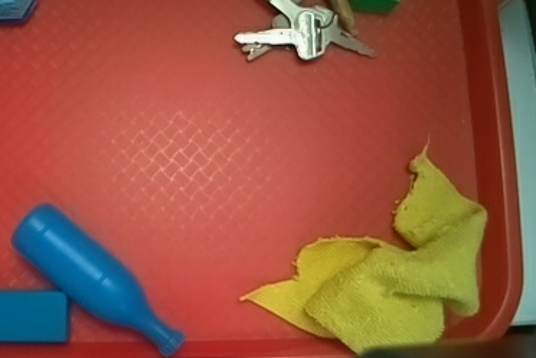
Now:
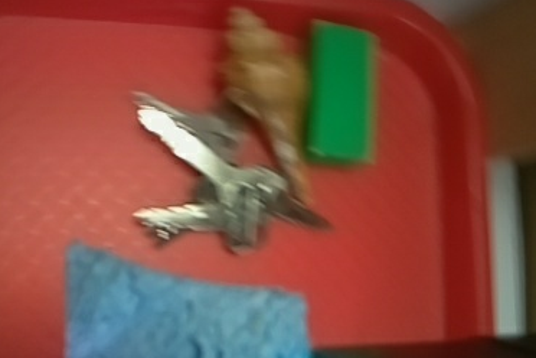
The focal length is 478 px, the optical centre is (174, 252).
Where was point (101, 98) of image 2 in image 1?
out of view
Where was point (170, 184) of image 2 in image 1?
[257, 22]
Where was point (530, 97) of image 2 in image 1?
out of view
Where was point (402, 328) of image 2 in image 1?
[435, 129]
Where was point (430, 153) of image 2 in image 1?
[452, 6]
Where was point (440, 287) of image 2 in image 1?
[466, 102]
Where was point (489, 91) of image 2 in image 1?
out of view
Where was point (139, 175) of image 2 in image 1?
[236, 16]
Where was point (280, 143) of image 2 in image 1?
out of view
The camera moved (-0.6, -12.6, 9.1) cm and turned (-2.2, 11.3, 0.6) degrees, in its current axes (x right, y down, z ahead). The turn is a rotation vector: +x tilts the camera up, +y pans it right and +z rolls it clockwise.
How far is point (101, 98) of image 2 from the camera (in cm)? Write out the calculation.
Match in image 1: out of view, so can't triangulate
Depth by eye ≈ 19.3 cm
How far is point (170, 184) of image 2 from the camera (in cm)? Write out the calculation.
Match in image 1: (257, 22)
Lens distortion: small
With the camera's turn undone = (257, 22) rotated by (2.2, -11.3, -0.6) degrees = (160, 2)
Shift in y = 2 - 184 = -182 px
Pixels from centre = 2 - 252 = -250 px
Depth = (focal length * move down - pixels from centre * move ahead) / shift = (478 * (-12.6) - (-250) * 9.1) / (-182) = (-6022.8 - (-2275)) / (-182) = -3747.8 / (-182) = 20.6 cm
